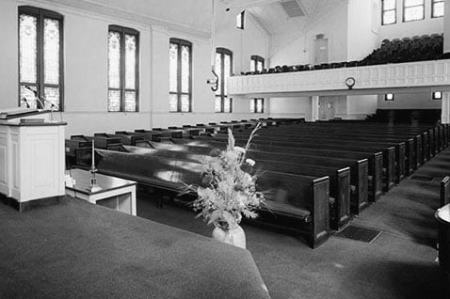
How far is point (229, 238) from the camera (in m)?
2.97
